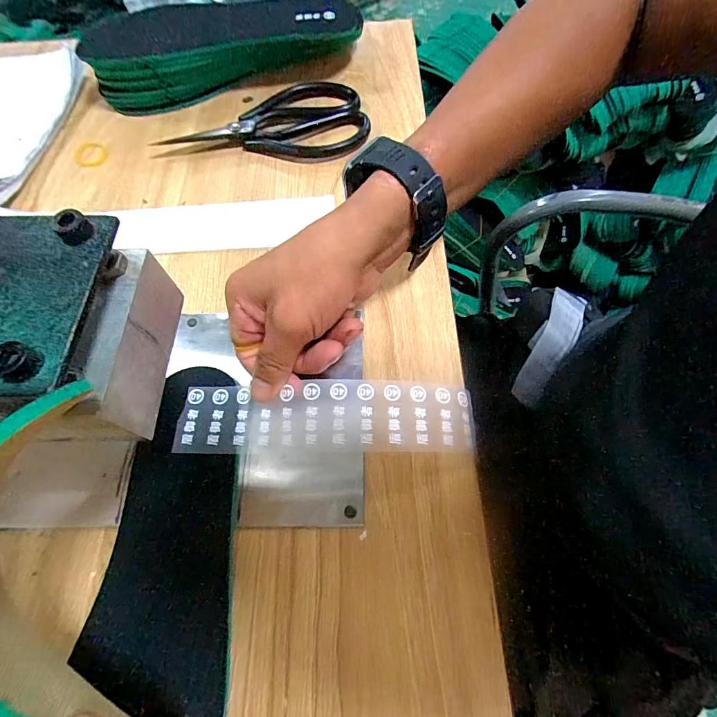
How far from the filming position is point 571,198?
1.397 feet

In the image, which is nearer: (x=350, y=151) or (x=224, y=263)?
(x=224, y=263)

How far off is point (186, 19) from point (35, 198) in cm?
218.9

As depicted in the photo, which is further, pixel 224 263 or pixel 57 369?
pixel 224 263

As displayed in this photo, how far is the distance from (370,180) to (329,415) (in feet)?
0.435

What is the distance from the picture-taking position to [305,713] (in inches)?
7.34

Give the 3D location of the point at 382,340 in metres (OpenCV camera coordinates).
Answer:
(0.016, -0.013, 0.271)

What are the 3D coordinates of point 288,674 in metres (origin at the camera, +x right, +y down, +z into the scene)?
(-0.034, 0.155, 0.193)

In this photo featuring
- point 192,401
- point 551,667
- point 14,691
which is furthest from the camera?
point 551,667

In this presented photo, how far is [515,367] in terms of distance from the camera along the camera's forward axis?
0.441 m

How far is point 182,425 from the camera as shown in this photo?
0.246 metres

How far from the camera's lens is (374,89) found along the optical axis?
1.304 ft

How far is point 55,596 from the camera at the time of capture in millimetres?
211

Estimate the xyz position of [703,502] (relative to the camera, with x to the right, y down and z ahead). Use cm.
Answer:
(25.5, 10.6, 29.1)

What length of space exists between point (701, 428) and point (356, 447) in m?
0.269

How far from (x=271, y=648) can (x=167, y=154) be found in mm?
393

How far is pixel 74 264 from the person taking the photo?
0.148 metres

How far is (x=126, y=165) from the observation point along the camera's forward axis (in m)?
0.361

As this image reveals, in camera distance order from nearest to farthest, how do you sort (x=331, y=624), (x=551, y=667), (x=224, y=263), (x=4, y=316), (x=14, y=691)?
(x=14, y=691) → (x=4, y=316) → (x=331, y=624) → (x=224, y=263) → (x=551, y=667)

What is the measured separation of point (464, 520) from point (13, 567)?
0.252m

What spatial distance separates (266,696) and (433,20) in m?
2.867

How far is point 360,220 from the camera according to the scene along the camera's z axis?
0.684 feet

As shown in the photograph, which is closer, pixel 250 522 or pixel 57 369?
pixel 57 369
